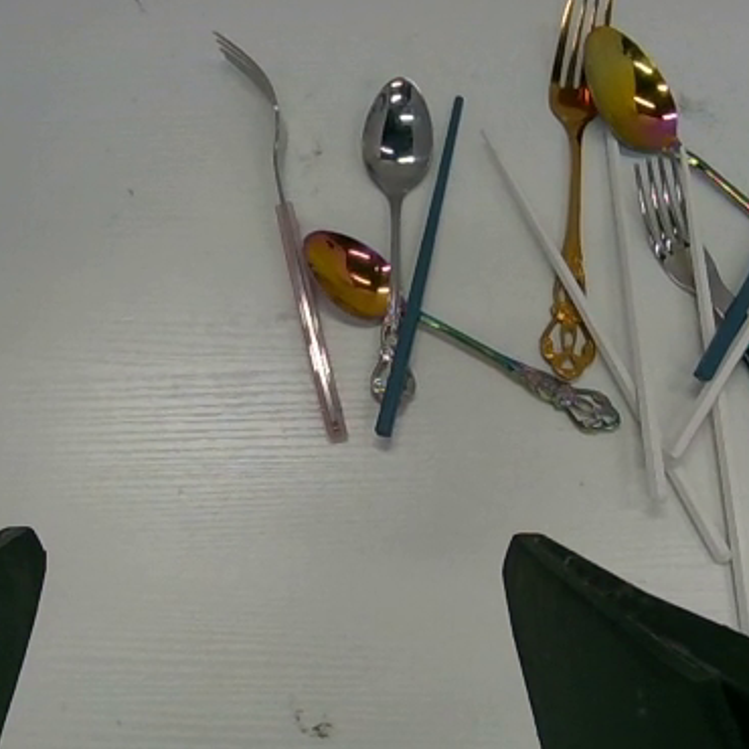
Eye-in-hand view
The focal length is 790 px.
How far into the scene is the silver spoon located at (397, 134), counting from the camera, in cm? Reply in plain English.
Around 37.5 cm.
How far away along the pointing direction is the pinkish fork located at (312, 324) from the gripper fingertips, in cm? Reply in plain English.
Looks like 19.8 cm.
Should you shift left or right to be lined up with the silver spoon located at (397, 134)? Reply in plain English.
Right, judging by the image.
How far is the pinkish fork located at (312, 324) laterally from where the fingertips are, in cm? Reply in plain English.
Around 1.0 cm right.
